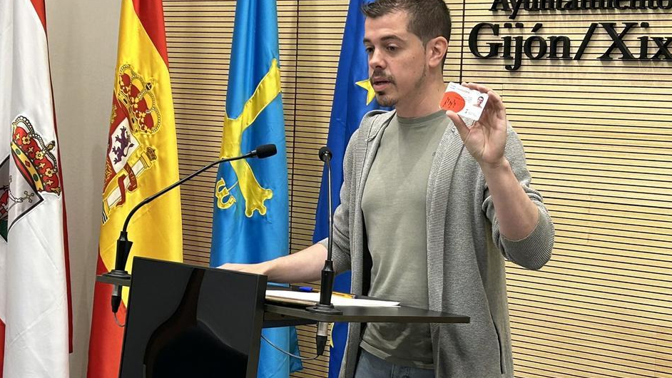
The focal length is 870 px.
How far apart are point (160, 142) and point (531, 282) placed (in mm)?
1449

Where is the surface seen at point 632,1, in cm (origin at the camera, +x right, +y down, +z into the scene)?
(92, -59, 275)

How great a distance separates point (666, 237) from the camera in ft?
8.91

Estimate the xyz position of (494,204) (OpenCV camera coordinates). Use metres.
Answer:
(0.32, 0.03, 1.77)

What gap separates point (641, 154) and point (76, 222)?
2.18 meters

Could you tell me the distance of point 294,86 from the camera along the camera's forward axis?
3.41 meters

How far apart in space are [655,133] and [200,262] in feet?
6.23

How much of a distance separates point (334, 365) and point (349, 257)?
89 cm

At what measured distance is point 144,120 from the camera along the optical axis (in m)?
3.28

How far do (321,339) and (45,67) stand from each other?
184 cm

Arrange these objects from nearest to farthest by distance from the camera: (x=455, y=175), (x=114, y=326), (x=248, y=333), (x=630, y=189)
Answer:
1. (x=248, y=333)
2. (x=455, y=175)
3. (x=630, y=189)
4. (x=114, y=326)

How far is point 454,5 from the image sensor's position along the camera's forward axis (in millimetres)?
3082

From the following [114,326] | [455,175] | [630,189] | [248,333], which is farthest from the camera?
[114,326]

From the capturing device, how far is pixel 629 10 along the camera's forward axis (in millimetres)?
2757

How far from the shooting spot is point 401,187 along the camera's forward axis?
2.05m

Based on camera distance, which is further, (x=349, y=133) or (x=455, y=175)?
(x=349, y=133)

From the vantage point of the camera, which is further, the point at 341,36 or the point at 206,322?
the point at 341,36

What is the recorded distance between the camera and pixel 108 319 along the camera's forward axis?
3274 mm

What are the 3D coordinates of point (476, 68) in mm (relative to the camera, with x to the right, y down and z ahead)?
(487, -417, 3039)

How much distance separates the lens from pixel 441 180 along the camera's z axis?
6.39ft

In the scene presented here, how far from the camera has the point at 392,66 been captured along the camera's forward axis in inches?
81.9

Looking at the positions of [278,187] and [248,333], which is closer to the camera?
[248,333]

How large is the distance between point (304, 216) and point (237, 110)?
0.51 metres
